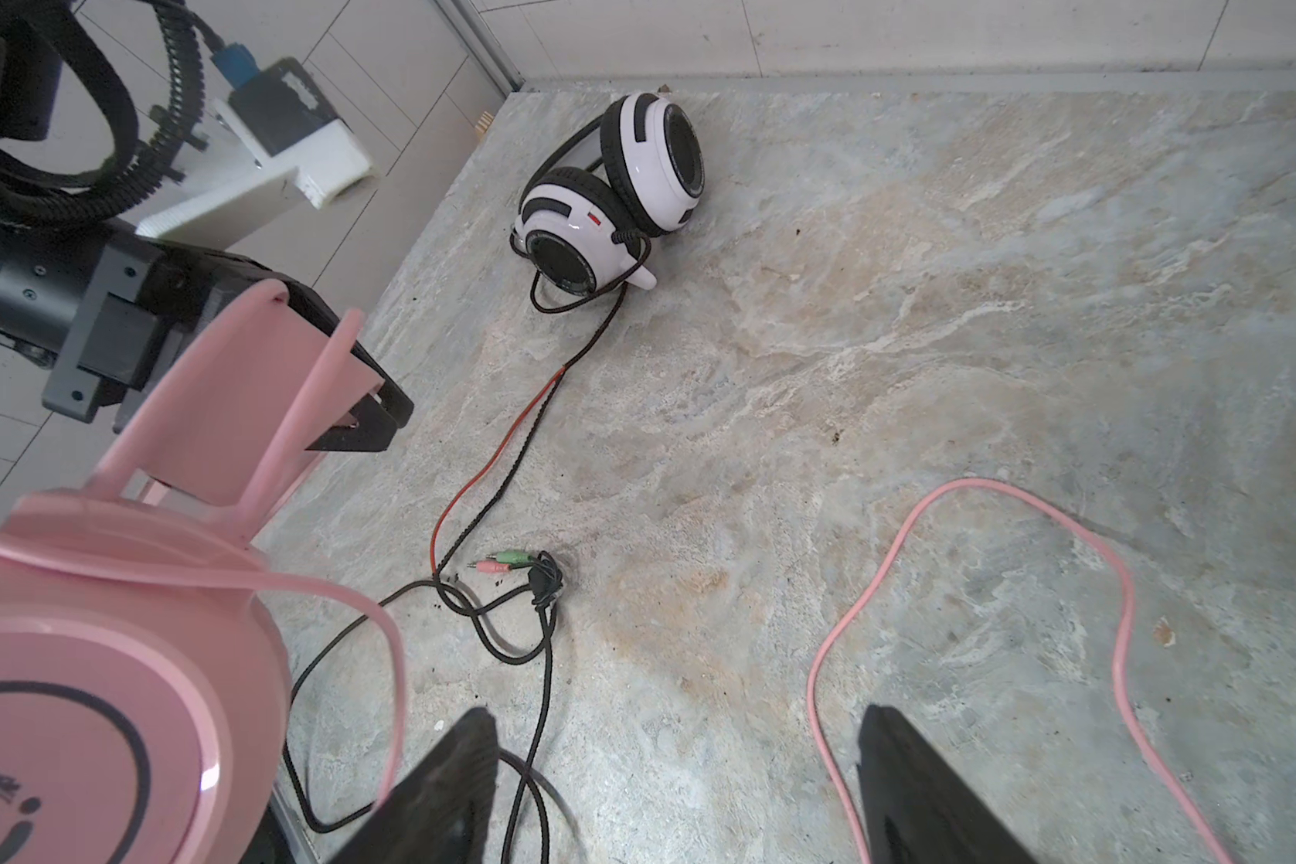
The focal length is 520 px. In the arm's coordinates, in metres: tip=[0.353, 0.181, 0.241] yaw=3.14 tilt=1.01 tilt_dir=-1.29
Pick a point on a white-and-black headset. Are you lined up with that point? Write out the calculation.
White-and-black headset: at (587, 226)
Where the gripper would land if lowered straight down: (846, 732)
Error right in the image ≈ -0.130 m
Error up in the image ≈ 0.322 m
Image right, in the arm's axes = (cos(yaw), sin(yaw)) = (cos(3.14), sin(3.14)) = (-1.000, 0.002)
Image up, in the arm's axes = (-sin(yaw), cos(yaw)) = (-0.002, -1.000)
Move = error right * image right + error up * image up = -0.130 * (-1.000, 0.002) + 0.322 * (-0.002, -1.000) = (0.129, -0.322) m
Goal = tip + move = (0.353, 0.181) + (0.129, -0.322) = (0.482, -0.141) m
Distance to move = sqrt(0.129^2 + (-0.322)^2) = 0.347 m
Lined up (within 0.02 m)? 0.347 >= 0.02, so no
